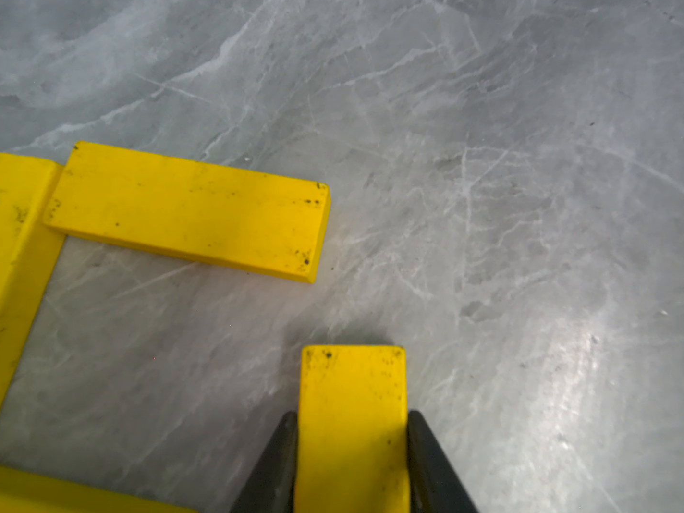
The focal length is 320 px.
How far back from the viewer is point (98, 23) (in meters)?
0.15

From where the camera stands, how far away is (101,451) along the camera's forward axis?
0.11 metres

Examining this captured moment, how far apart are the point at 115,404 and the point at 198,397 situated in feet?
0.09

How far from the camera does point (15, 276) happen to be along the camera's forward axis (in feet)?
0.35

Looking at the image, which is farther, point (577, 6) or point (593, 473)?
point (577, 6)

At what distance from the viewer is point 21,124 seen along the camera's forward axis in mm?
136

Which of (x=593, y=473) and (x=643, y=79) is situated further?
(x=643, y=79)

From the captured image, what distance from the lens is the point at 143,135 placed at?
0.429 ft

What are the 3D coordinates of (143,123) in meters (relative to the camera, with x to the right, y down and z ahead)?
(-0.080, -0.050, 0.132)

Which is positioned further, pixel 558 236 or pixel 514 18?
pixel 514 18

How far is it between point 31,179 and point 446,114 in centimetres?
14.9

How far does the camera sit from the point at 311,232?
0.10 metres

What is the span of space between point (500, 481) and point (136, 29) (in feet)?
0.70

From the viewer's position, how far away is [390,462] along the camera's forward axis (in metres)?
0.08

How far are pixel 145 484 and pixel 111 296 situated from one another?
0.189ft

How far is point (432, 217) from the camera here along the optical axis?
116 millimetres

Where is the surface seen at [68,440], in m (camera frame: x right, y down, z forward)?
(-0.086, 0.054, 0.107)

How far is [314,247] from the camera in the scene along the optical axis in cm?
10.1

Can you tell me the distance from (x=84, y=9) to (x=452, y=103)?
0.17 m

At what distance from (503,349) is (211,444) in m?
0.10

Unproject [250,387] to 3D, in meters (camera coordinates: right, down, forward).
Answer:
(-0.029, 0.039, 0.106)
